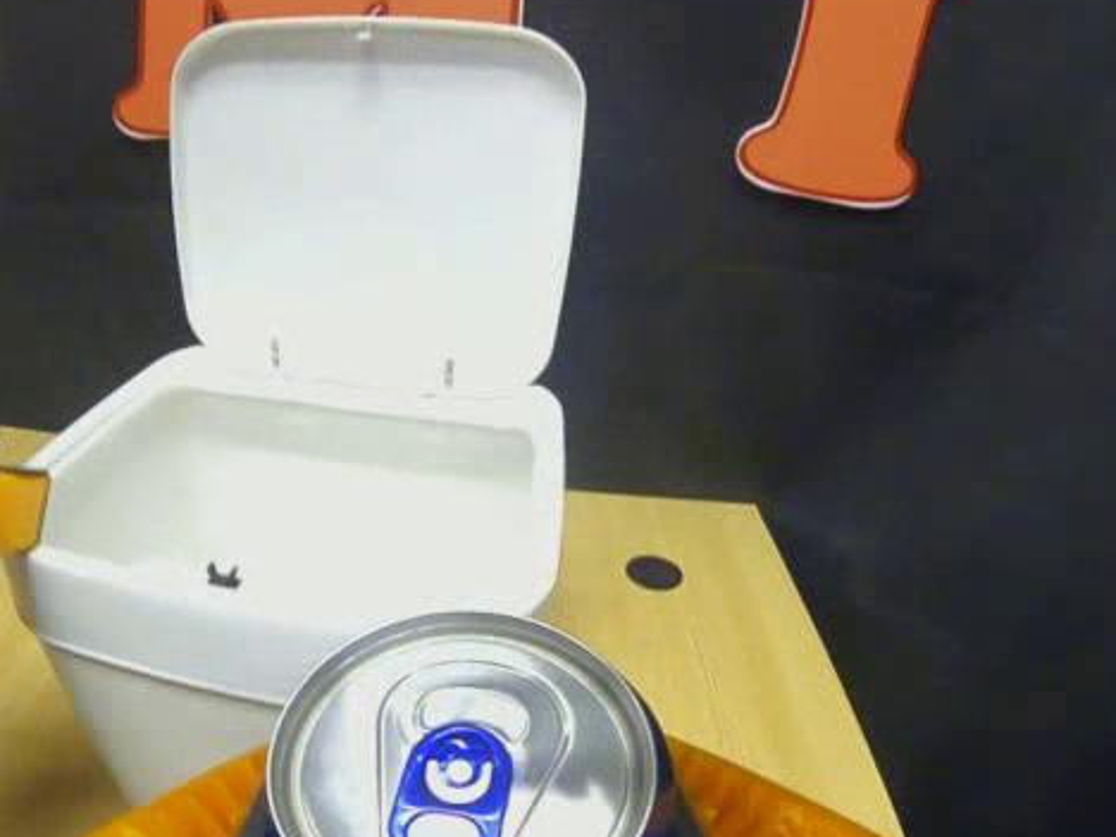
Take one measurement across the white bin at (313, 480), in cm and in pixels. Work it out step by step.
Actual span ≈ 21.3 cm
Edge pixels: (105, 400), (562, 424)
Span in pixels = √((562 − 105)² + (424 − 400)²) = 458 px
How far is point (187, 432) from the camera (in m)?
0.382
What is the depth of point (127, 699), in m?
0.236
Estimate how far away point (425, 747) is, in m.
0.116
